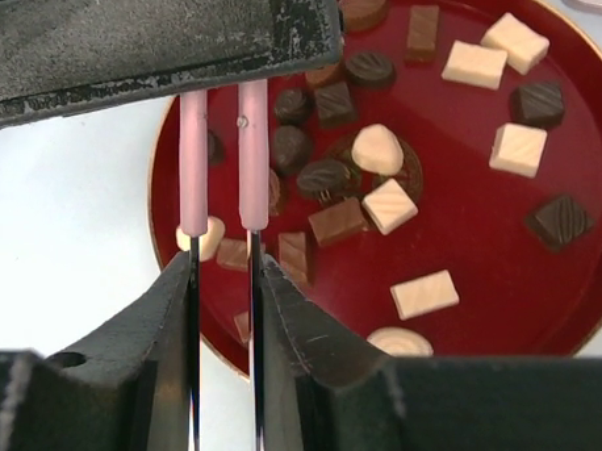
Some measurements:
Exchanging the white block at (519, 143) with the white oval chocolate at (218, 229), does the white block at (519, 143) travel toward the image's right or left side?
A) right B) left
B
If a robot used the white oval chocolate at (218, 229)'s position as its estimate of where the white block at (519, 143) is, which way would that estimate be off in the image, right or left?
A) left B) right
A
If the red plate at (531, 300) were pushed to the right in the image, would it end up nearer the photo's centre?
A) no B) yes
A
